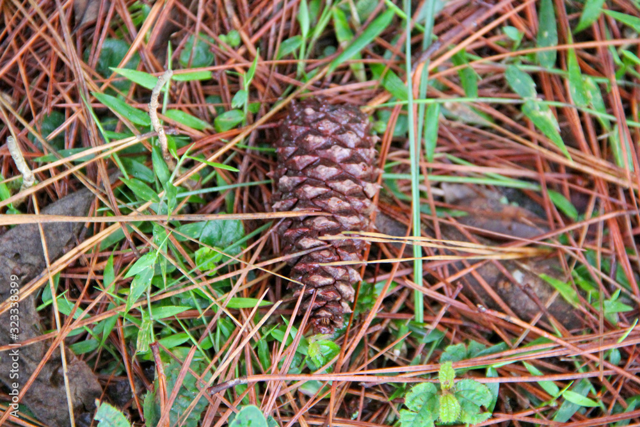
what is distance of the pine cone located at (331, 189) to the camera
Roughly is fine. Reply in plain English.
Looking through the camera, the pine cone located at (331, 189) is about 0.17m away.
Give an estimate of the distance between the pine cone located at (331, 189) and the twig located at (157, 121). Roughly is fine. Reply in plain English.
The 3D distance between the pine cone located at (331, 189) and the twig located at (157, 121) comes to 0.06m.
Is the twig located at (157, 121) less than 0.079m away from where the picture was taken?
no
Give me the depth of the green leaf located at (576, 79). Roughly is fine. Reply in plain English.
Seen from the camera, the green leaf located at (576, 79) lies at a depth of 0.19m.
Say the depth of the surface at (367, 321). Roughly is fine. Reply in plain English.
From where the picture was taken, the surface at (367, 321) is about 0.17m away.
